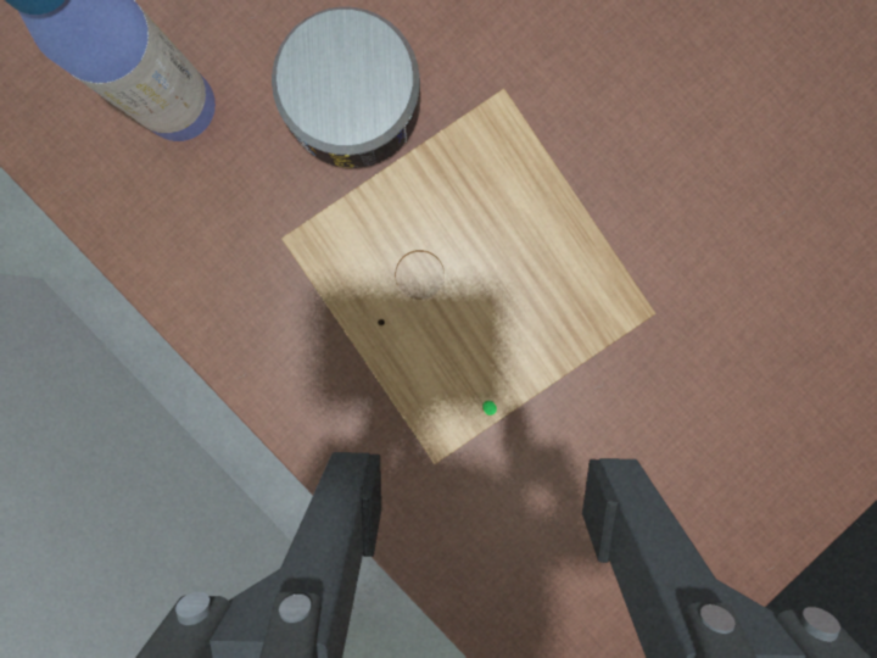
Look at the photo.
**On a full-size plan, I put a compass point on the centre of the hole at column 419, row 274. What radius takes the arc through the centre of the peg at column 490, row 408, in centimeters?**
about 8.7 cm

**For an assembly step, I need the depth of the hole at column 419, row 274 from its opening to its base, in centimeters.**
about 0.9 cm

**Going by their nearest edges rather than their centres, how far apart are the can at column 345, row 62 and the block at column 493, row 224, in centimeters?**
about 1.1 cm

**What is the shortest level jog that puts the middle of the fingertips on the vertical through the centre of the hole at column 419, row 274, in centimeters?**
about 7.0 cm

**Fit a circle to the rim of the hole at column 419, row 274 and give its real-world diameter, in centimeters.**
about 2.9 cm

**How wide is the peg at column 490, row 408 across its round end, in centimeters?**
about 0.8 cm

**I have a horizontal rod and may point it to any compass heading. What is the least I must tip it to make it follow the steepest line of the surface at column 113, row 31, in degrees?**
about 69°

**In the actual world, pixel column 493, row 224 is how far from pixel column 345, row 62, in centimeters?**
about 12.4 cm

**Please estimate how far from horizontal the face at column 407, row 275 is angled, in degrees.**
about 0°

